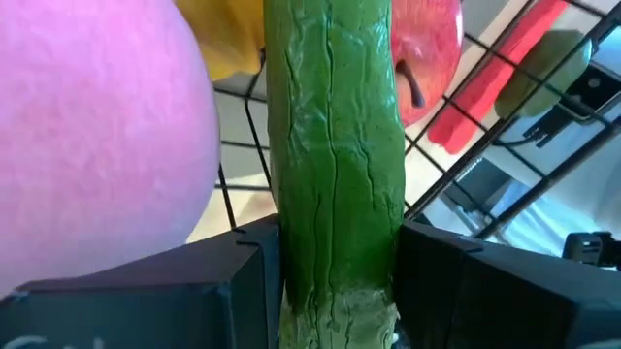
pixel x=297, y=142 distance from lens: 3.2 inches
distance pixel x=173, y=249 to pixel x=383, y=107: 2.3 inches
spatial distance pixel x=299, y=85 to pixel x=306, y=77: 0.1 inches
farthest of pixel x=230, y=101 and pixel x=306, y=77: pixel x=230, y=101
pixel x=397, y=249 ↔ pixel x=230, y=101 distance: 5.2 inches
